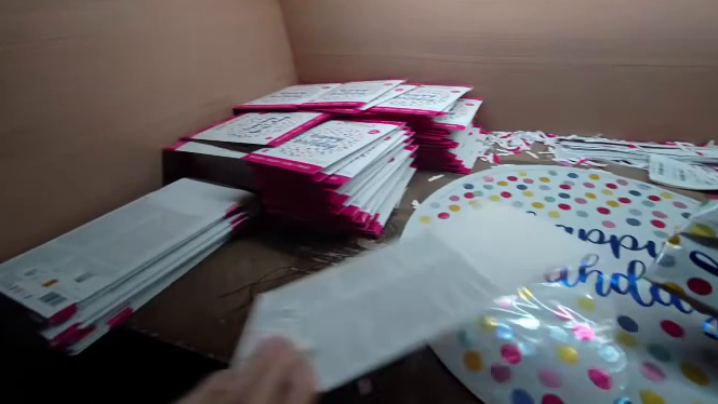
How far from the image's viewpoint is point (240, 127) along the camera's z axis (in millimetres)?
551

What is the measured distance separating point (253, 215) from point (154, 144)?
230 mm

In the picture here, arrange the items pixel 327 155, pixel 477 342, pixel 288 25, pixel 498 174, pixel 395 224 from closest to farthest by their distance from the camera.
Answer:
1. pixel 477 342
2. pixel 327 155
3. pixel 395 224
4. pixel 498 174
5. pixel 288 25

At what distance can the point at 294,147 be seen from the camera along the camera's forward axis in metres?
0.46

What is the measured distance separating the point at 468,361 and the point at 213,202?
0.37 meters

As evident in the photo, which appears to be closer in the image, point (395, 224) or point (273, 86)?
point (395, 224)

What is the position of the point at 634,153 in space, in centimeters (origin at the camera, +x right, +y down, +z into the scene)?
(47.9, -10.2, 52.7)

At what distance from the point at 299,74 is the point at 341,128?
0.35 metres

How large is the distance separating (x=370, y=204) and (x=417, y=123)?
184mm

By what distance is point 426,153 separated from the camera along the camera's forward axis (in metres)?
0.55

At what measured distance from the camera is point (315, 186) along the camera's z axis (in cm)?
42.2

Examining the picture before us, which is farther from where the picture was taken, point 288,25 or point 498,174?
point 288,25

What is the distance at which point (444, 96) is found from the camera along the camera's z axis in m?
0.54

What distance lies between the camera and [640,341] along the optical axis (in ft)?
1.03

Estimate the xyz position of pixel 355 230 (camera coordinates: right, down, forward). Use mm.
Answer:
(-2, 43, 448)

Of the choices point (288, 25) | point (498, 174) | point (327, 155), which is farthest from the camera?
point (288, 25)

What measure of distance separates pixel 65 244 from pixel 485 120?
67.9 centimetres

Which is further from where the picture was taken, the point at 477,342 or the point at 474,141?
the point at 474,141

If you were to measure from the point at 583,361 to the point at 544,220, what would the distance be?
0.20 m

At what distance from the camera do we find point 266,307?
0.999 ft

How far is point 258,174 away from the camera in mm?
471

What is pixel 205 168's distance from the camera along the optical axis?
20.94 inches

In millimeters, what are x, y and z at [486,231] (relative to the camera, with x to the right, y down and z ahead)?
(163, 50, 443)
